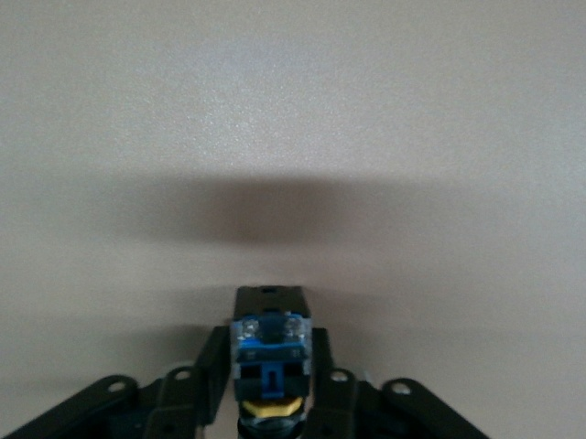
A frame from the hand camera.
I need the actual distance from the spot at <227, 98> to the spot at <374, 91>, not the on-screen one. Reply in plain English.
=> Just about 6.3 cm.
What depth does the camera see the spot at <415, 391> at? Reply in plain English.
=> About 10.7 cm.
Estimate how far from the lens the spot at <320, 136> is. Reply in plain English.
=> 15.4 cm from the camera.
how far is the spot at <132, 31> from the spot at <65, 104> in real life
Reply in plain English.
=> They're about 4.2 cm apart.
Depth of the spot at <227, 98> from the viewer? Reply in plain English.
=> Somewhere near 15.0 cm.
